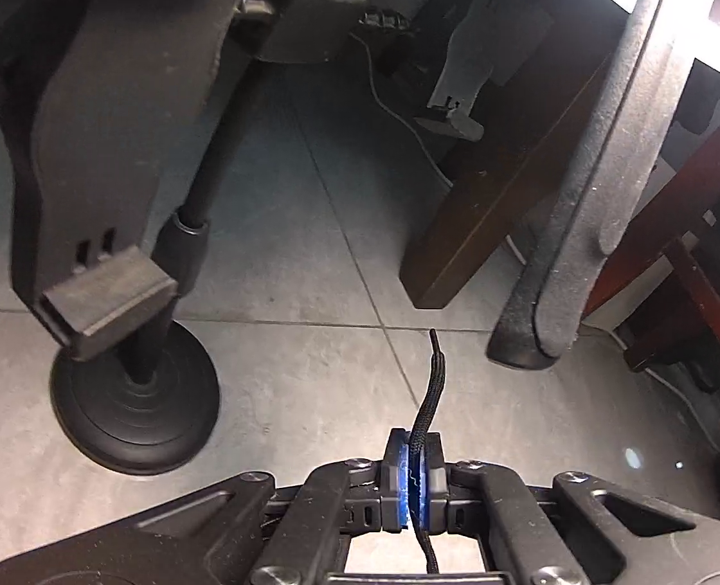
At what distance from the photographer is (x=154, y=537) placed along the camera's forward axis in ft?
0.213

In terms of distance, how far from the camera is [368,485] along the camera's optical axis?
10.7 centimetres

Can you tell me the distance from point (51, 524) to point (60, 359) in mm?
98

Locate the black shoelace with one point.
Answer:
(424,409)

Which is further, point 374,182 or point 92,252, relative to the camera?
point 374,182

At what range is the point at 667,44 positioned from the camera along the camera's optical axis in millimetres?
82

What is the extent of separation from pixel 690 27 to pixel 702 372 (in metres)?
1.093

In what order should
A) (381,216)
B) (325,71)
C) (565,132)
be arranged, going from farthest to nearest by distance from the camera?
1. (325,71)
2. (381,216)
3. (565,132)

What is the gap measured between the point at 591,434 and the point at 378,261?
0.331 metres

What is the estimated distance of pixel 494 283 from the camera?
621 millimetres

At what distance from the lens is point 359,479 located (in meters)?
0.106

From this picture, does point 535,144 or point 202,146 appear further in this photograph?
point 202,146

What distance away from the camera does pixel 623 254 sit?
0.442 m

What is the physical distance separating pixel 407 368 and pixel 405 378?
0.012m

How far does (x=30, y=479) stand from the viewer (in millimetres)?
206

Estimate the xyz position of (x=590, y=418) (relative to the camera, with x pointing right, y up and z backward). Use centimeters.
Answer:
(29.0, -15.8, -54.1)

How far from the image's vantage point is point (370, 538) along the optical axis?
29.6 centimetres

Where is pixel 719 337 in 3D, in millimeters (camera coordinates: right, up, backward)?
(323, -37, -342)
